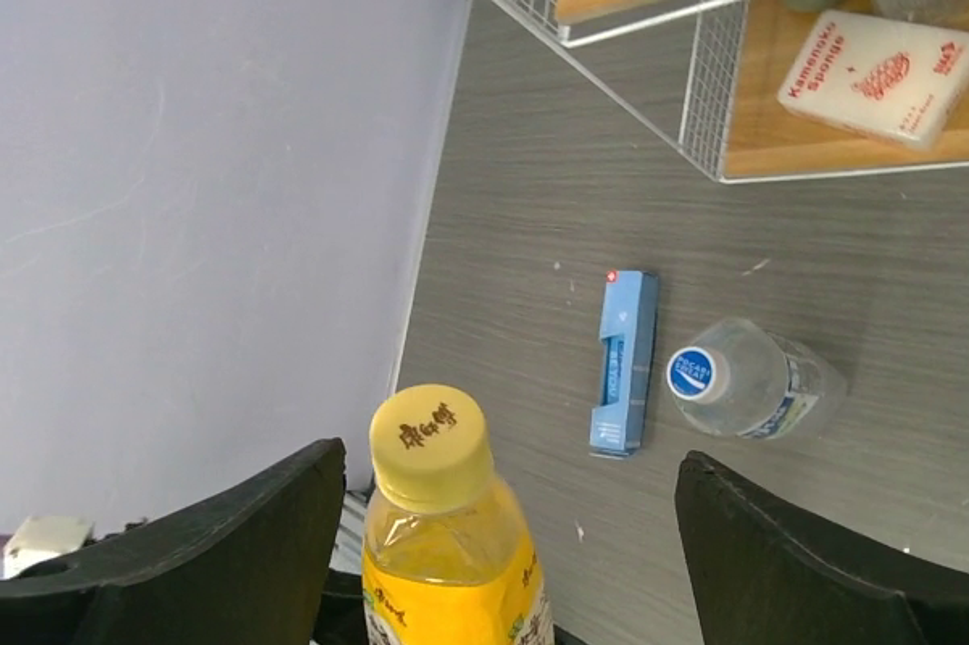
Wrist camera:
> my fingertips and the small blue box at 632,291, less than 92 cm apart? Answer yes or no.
yes
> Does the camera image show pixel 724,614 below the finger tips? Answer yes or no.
yes
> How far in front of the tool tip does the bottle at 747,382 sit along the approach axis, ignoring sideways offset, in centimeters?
14.3 cm
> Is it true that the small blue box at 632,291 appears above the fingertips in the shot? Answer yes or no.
yes
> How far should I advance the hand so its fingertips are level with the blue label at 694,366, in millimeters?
143 mm
